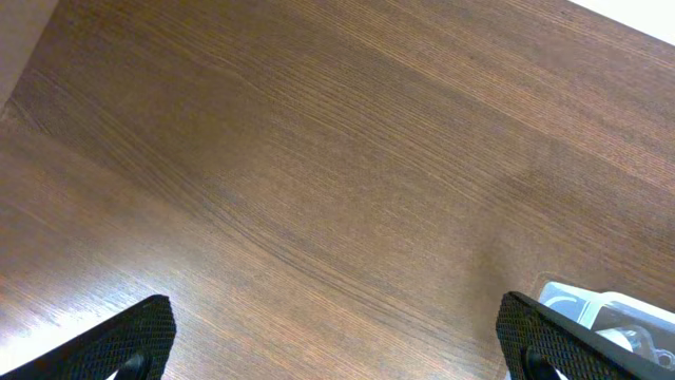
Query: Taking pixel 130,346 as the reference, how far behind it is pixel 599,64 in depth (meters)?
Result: 0.306 metres
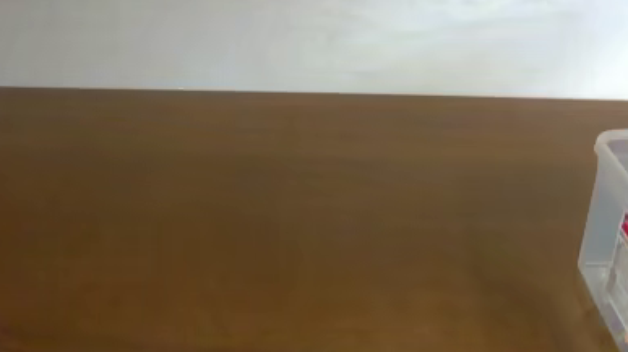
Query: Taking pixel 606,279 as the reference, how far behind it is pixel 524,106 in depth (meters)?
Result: 0.270 metres
